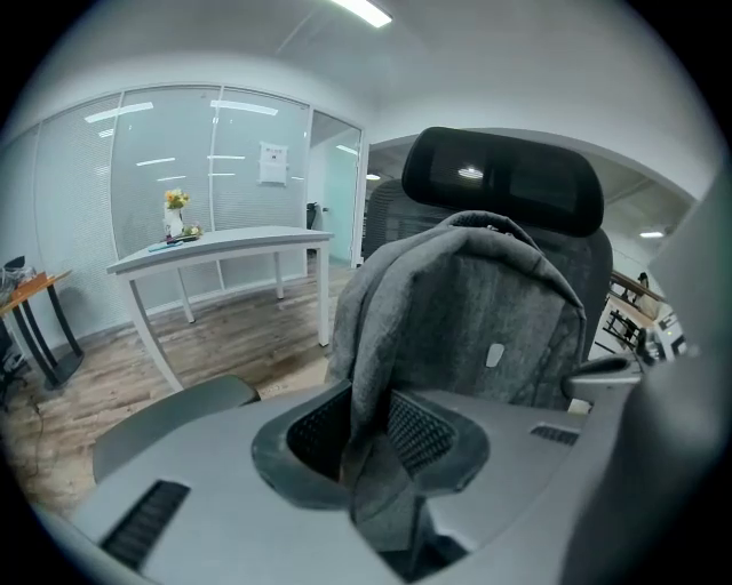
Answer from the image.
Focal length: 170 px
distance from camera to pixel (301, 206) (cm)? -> roughly 203.9 cm
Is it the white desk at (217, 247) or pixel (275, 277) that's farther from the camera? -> pixel (275, 277)
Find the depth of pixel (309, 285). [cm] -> roughly 220.2 cm
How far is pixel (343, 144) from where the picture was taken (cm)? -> roughly 231.6 cm
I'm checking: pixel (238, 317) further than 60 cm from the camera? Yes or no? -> yes
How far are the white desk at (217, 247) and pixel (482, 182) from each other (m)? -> roughly 0.814 m
